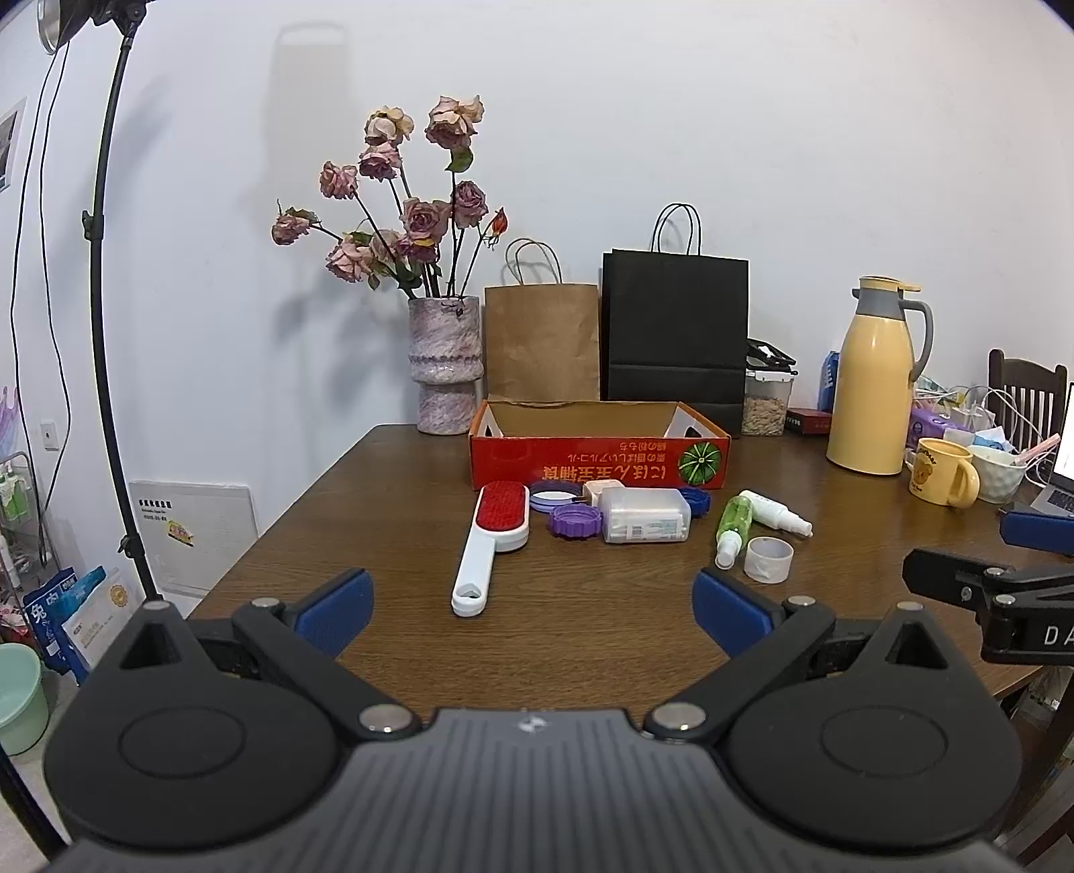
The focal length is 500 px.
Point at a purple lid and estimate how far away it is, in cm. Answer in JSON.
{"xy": [576, 522], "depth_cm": 48.8}
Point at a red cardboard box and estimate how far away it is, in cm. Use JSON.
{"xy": [636, 444], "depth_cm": 60.5}
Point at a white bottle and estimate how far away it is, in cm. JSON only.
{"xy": [770, 514], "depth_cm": 50.4}
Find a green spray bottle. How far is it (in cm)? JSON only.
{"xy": [736, 520], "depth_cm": 47.6}
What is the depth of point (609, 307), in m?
0.82
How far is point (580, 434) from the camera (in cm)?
83.8
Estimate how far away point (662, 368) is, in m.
0.85
